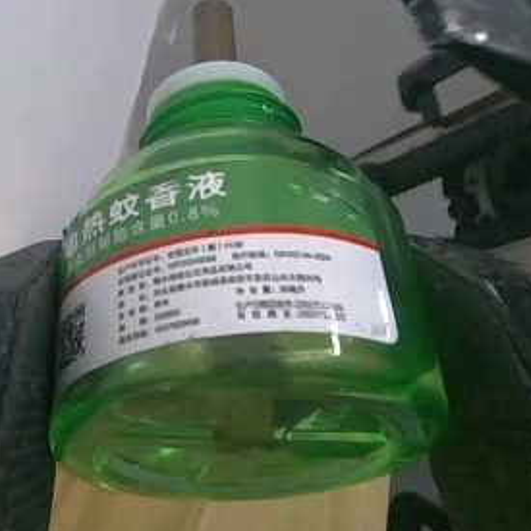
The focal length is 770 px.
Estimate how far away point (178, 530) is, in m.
0.408
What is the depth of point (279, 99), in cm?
10.1
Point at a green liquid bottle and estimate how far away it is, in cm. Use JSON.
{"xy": [250, 352], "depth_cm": 6.8}
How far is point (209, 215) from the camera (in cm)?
7.6
